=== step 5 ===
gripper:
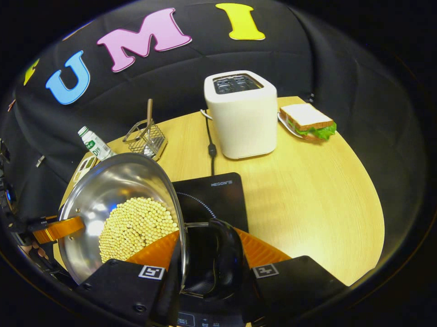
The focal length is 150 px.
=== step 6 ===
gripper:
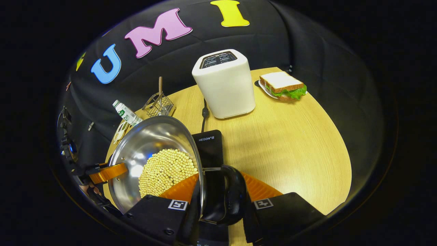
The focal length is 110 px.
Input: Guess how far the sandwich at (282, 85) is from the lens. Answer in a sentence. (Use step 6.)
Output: Looking through the camera, the sandwich at (282, 85) is about 256 millimeters away.
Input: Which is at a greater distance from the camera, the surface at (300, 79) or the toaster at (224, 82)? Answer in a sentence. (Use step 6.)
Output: Seen from the camera, of the surface at (300, 79) and the toaster at (224, 82) the further one is the surface at (300, 79).
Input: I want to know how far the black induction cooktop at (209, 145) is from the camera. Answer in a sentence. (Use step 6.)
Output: From the lens, the black induction cooktop at (209, 145) is about 216 millimeters away.
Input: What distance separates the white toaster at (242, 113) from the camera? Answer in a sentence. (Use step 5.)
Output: The white toaster at (242, 113) sits 231 millimeters from the camera.
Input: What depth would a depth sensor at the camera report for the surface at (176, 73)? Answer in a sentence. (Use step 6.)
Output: The surface at (176, 73) lies at roughly 577 millimeters from the camera.
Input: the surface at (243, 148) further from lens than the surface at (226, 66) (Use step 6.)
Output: Yes
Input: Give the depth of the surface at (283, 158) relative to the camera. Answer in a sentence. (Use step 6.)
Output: The surface at (283, 158) sits 191 millimeters from the camera.
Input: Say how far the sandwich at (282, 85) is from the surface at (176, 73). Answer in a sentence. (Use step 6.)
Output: Going straight from the sandwich at (282, 85) to the surface at (176, 73) covers 607 millimeters.
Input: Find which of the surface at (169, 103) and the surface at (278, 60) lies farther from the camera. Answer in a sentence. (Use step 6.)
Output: Measured from the camera, the farther of the surface at (169, 103) and the surface at (278, 60) is the surface at (278, 60).
